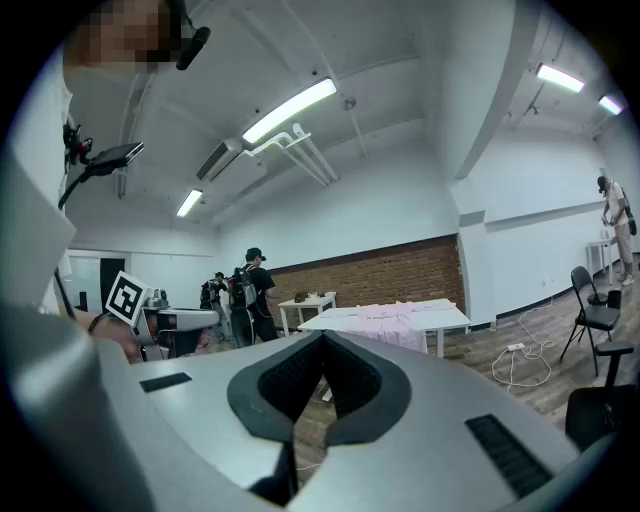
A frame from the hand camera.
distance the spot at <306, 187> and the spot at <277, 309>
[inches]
104.1 in

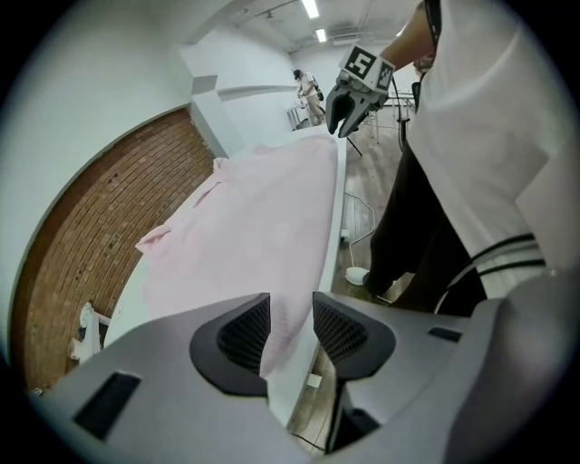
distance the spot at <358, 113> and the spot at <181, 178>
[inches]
65.0 in

